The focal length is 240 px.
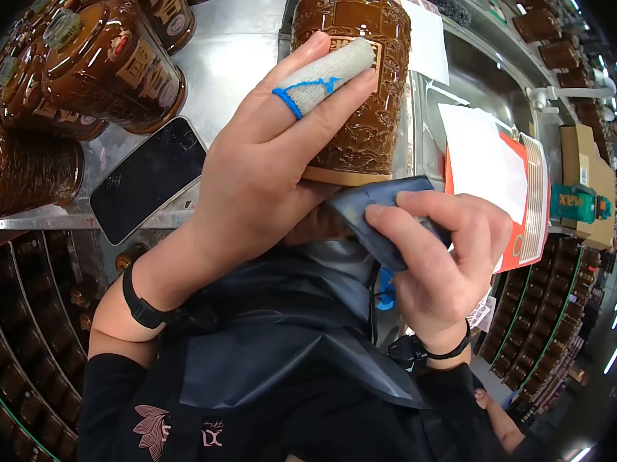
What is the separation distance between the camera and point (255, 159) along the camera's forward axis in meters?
0.112

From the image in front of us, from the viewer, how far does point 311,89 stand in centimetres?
10.2

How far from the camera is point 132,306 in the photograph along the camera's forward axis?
173 mm

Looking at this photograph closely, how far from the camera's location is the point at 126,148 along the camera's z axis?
20.2cm

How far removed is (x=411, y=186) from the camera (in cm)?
15.2

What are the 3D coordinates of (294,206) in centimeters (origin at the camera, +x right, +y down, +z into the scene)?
(-0.9, -1.6, 15.0)

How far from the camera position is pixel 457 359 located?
0.228 metres

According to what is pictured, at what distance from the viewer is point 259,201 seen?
0.123m

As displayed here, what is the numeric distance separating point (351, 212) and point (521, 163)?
489 mm

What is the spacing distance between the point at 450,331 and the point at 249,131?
0.239 metres

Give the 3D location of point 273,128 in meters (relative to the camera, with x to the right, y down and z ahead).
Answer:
(-0.017, -0.051, 0.110)

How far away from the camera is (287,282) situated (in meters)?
0.311

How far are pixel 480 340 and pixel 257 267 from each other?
209.4 cm

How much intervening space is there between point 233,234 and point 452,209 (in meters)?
0.124

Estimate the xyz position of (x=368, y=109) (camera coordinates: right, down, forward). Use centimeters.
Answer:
(3.7, -7.4, 12.9)

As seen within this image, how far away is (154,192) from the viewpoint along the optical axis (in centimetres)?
33.2
